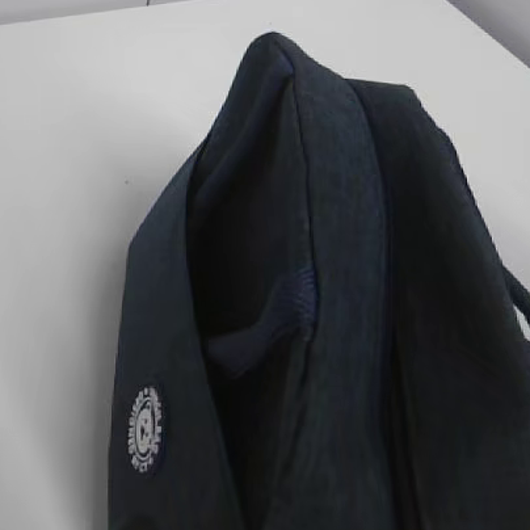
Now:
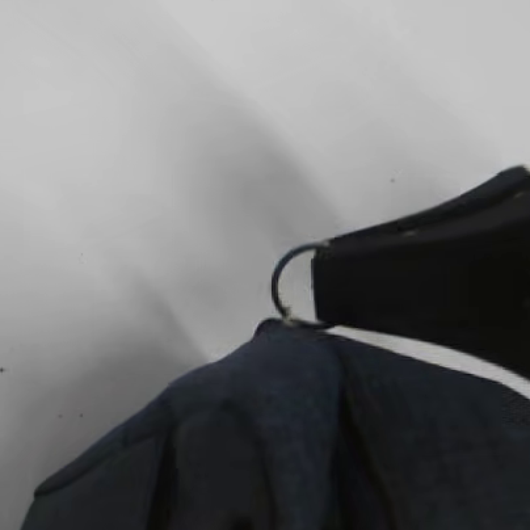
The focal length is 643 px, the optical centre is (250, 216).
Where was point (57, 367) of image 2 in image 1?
[118, 154]
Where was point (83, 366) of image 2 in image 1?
[136, 158]
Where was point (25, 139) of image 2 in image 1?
[112, 32]
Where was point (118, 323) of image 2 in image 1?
[163, 140]
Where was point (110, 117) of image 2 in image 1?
[171, 31]
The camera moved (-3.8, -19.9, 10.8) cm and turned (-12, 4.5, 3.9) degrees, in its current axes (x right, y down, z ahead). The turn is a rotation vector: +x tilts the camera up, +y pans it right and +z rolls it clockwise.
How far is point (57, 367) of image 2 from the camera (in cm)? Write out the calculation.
Match in image 1: (118, 154)
Lens distortion: small
Without the rotation = (118, 154) rotated by (12, -4.5, -3.9) degrees = (48, 22)
Parallax in y = 22 - 367 = -345 px
Pixels from centre = 22 - 216 = -194 px
Depth = (focal length * move down - pixels from centre * move ahead) / parallax = (643 * (-19.9) - (-194) * 10.8) / (-345) = (-12795.7 - (-2095.2)) / (-345) = -10700.5 / (-345) = 31.0 cm
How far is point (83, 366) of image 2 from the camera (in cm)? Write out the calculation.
Match in image 1: (136, 158)
Lens distortion: small
Without the rotation = (136, 158) rotated by (12, -4.5, -3.9) degrees = (68, 26)
Parallax in y = 26 - 366 = -340 px
Pixels from centre = 26 - 216 = -190 px
Depth = (focal length * move down - pixels from centre * move ahead) / parallax = (643 * (-19.9) - (-190) * 10.8) / (-340) = (-12795.7 - (-2052)) / (-340) = -10743.7 / (-340) = 31.6 cm
